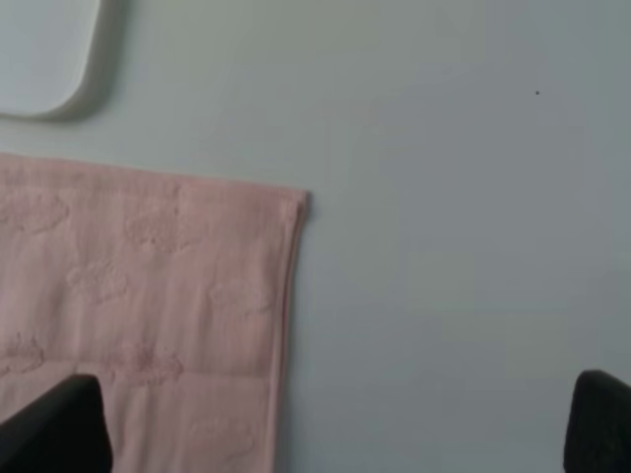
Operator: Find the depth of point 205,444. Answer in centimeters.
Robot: 35.5 cm
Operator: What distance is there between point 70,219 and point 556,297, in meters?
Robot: 0.313 m
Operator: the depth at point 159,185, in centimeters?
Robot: 38.3 cm
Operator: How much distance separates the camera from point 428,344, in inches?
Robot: 14.8 in
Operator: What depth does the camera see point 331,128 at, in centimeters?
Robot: 39.8 cm
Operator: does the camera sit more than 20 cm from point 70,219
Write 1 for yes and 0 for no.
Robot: 1
